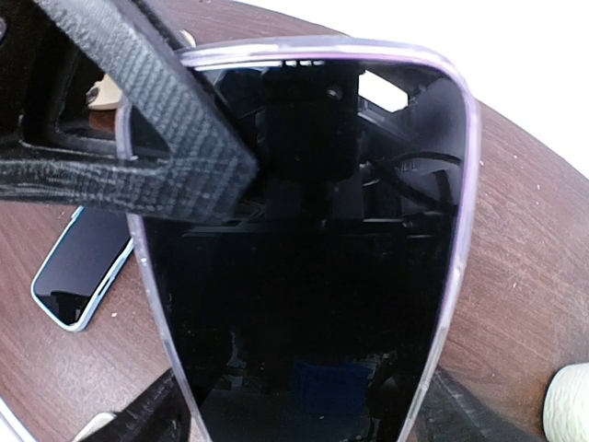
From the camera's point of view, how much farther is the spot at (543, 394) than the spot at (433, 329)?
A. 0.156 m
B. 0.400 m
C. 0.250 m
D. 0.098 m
A
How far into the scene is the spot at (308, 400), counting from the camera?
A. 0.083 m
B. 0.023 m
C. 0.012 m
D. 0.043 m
A
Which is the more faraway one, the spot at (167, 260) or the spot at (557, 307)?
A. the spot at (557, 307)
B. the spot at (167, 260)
A
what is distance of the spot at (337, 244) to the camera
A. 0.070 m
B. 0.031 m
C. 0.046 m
A
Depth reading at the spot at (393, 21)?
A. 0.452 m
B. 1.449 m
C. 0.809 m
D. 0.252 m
A
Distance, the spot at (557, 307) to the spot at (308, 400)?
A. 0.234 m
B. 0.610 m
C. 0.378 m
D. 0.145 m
C
